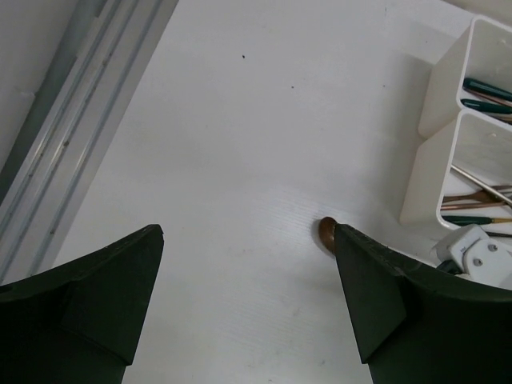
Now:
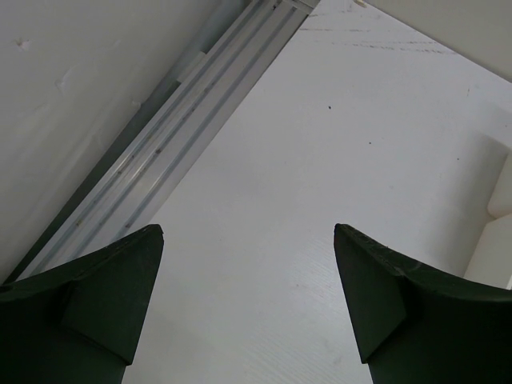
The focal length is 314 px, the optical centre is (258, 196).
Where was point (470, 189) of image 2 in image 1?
[399, 114]
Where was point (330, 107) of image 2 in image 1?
[243, 56]
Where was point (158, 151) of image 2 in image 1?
[66, 143]
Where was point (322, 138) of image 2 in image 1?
[241, 91]
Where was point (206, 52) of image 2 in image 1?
[97, 16]
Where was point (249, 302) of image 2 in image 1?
[198, 278]
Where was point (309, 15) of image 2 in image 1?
out of view
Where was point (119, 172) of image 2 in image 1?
[28, 175]
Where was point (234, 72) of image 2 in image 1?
[132, 36]
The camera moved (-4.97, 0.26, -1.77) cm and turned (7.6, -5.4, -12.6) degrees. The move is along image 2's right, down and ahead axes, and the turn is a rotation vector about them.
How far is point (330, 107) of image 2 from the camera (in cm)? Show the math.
In image 1: (243, 56)
Lens distortion: small
Without the rotation = (243, 56) rotated by (-7.6, 5.4, 12.6) degrees = (298, 106)
Shift in x = 298 - 330 = -32 px
Pixels from centre = 298 - 258 = 40 px
Depth = (focal length × move right - pixels from centre × move ahead) / shift = (314 × (-4.97) - 40 × (-1.77)) / (-32) = (-1560.58 - (-70.8)) / (-32) = -1489.78 / (-32) = 46.6 cm
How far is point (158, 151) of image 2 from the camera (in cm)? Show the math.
In image 1: (66, 143)
Lens distortion: small
Without the rotation = (66, 143) rotated by (-7.6, 5.4, 12.6) degrees = (118, 152)
Shift in x = 118 - 158 = -40 px
Pixels from centre = 118 - 258 = -140 px
Depth = (focal length × move right - pixels from centre × move ahead) / shift = (314 × (-4.97) - (-140) × (-1.77)) / (-40) = (-1560.58 - 247.8) / (-40) = -1808.38 / (-40) = 45.2 cm
